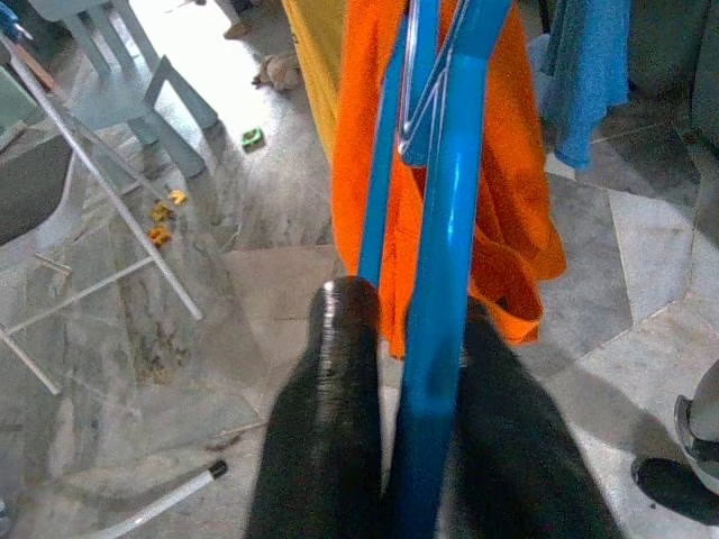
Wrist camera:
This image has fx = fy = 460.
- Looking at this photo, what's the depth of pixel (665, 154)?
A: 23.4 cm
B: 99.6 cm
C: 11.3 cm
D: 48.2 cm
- B
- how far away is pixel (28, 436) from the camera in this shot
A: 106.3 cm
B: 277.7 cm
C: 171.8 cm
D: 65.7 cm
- A
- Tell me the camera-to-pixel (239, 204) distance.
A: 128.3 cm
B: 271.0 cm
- A
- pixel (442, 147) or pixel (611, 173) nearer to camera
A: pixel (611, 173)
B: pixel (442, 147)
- B
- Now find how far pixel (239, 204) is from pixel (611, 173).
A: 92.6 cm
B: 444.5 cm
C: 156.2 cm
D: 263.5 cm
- A
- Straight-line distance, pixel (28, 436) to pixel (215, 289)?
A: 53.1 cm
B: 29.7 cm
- A
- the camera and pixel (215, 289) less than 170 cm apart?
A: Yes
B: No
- A
